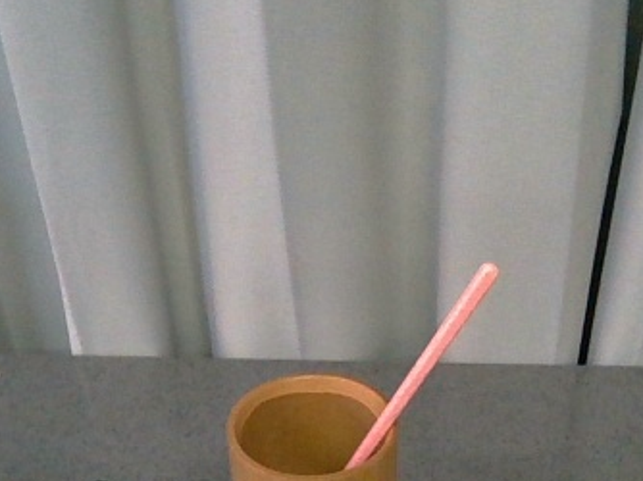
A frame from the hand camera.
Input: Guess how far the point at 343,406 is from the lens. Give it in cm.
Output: 38.0 cm
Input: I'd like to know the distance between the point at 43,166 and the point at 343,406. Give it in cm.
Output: 33.0 cm
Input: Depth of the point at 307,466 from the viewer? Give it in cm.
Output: 40.0 cm
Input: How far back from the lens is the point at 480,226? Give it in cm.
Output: 58.9 cm
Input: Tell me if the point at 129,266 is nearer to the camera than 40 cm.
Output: No
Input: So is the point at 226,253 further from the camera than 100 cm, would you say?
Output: No
